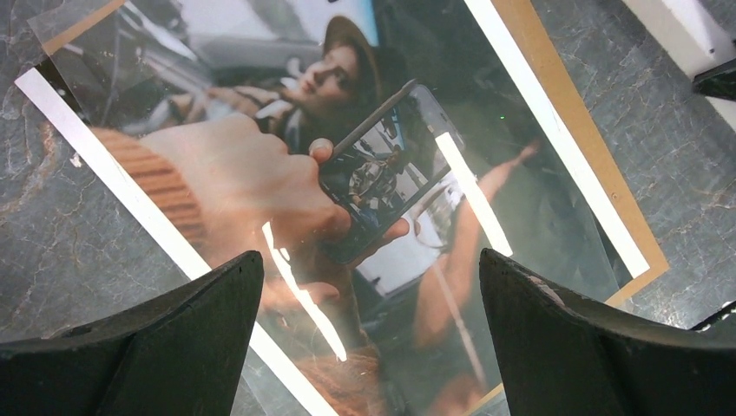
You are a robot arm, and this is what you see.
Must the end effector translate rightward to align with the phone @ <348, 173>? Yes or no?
No.
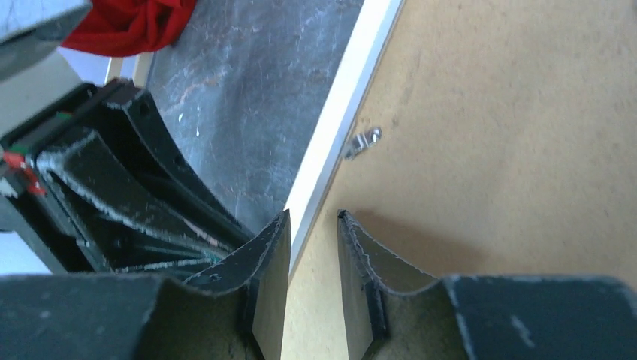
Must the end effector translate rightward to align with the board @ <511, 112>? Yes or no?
Yes.
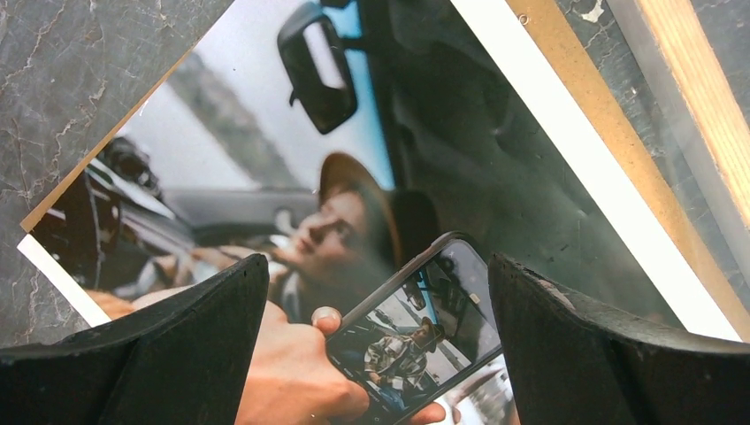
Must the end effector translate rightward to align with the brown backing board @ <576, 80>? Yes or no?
Yes.
